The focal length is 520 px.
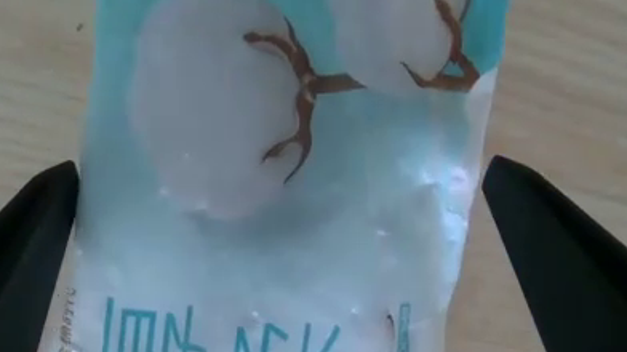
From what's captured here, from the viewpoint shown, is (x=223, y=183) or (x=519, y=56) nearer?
(x=223, y=183)

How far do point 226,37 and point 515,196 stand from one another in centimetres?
6.8

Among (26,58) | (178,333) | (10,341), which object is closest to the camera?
(10,341)

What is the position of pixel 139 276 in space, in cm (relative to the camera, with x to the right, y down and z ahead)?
(-3.7, 2.1, 10.6)

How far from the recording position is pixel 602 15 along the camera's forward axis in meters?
0.174

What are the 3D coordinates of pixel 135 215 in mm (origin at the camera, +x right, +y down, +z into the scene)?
(-37, 8, 106)

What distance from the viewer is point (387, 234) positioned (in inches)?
4.48

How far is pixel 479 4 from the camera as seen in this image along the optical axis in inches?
4.48

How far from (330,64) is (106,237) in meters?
0.058

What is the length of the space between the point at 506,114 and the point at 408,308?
8.2cm

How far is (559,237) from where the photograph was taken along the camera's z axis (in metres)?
0.101

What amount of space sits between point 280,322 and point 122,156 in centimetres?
4.8

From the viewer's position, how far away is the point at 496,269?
17.4 cm

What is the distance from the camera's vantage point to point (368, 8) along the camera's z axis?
10.6cm

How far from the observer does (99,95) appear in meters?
0.102

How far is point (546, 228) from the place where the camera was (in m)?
0.105

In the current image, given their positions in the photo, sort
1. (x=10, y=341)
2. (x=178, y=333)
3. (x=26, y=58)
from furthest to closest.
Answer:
1. (x=26, y=58)
2. (x=178, y=333)
3. (x=10, y=341)

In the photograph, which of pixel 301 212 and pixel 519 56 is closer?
pixel 301 212

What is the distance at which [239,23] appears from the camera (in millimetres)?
102

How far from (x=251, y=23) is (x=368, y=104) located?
29 millimetres

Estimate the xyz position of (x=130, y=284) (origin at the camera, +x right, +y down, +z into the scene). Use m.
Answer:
(-0.039, 0.023, 0.106)

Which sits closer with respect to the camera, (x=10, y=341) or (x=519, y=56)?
(x=10, y=341)

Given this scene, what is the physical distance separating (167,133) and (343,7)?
0.141 feet
